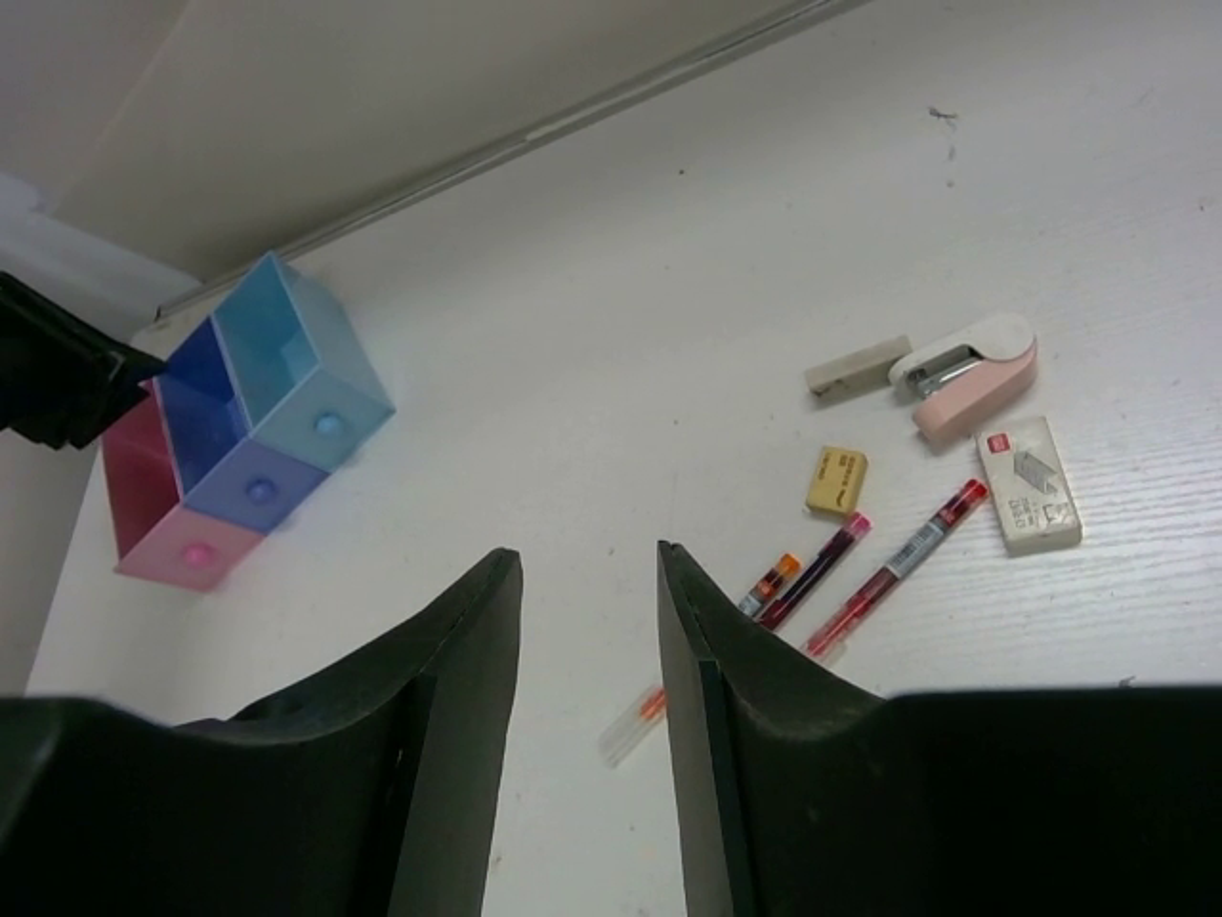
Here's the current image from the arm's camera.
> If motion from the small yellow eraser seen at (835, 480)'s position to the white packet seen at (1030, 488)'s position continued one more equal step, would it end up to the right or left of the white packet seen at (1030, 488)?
Right
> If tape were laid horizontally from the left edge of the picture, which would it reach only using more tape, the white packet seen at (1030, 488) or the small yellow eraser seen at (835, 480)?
The white packet
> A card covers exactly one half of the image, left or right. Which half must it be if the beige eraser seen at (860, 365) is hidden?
Right
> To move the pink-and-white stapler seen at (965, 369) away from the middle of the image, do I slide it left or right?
Right
